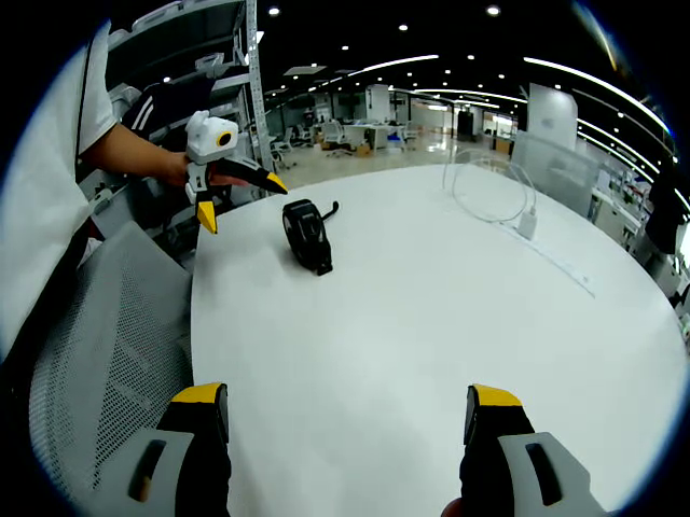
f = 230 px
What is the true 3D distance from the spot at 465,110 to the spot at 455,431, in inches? 253.8 in.
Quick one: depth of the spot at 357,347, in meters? 0.218 m.
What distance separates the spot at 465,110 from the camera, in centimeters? 408.1 cm.
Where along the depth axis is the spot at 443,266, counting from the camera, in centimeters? 30.6 cm.
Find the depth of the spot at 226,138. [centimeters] 26.3 cm.
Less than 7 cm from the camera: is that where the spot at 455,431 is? No.
